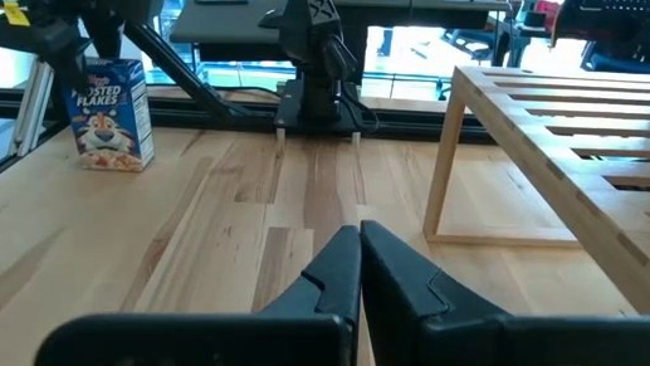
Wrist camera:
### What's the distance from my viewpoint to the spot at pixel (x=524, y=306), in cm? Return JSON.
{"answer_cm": 33.5}

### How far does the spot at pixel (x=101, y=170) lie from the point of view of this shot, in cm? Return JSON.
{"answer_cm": 47.8}

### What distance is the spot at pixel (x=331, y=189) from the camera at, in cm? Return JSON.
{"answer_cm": 47.4}

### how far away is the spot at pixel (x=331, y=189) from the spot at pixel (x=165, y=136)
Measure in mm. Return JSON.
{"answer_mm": 259}

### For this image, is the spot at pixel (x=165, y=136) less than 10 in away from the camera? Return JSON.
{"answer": false}

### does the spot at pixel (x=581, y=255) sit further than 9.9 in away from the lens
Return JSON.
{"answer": true}

